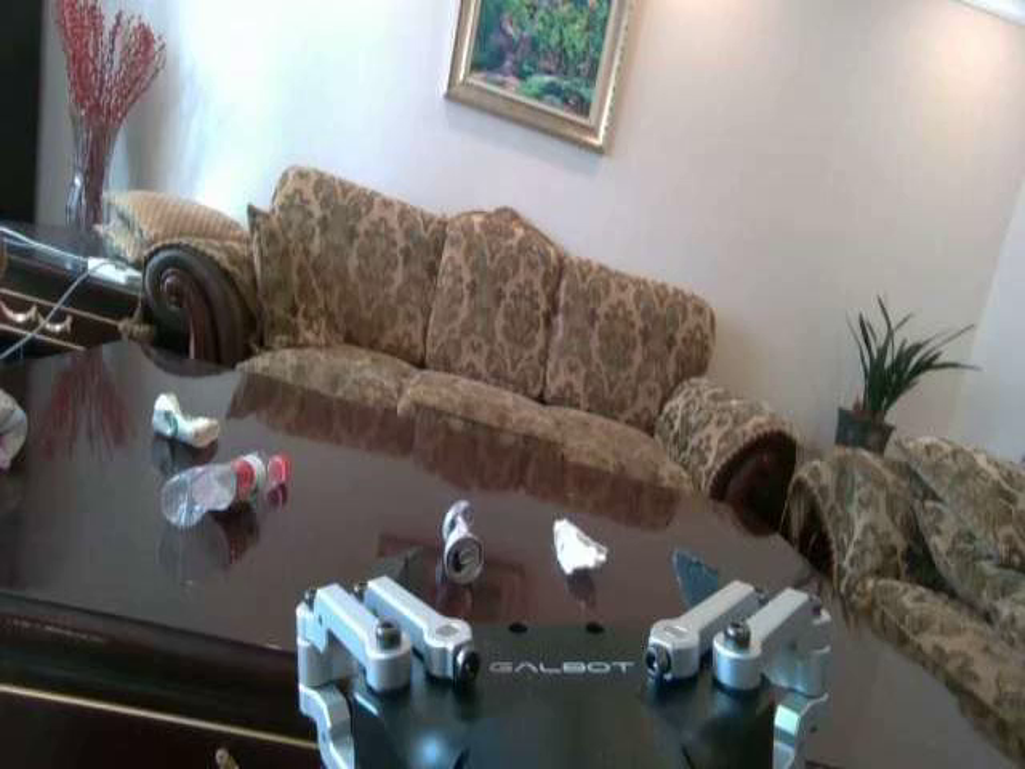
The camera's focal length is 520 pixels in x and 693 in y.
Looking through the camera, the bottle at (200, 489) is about 68.0 centimetres away.
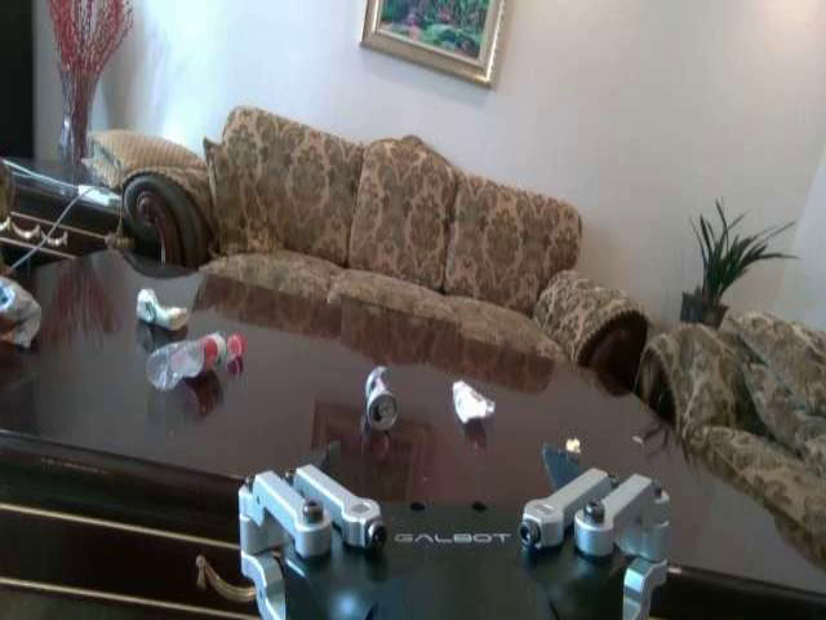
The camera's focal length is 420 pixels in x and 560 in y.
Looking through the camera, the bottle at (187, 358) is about 71.1 centimetres away.
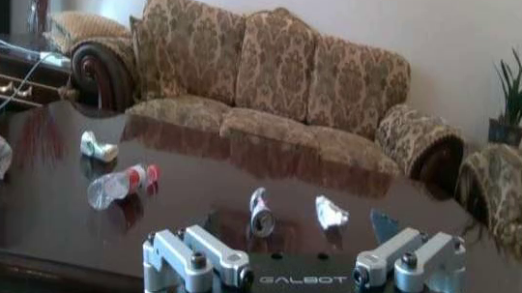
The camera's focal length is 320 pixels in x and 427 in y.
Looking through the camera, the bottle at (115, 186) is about 71.0 centimetres away.
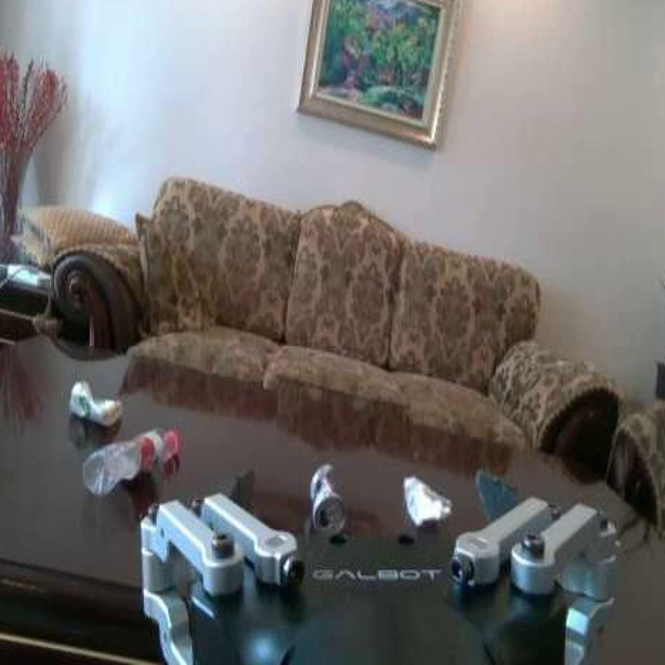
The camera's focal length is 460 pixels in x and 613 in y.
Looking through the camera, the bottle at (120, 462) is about 73.9 centimetres away.
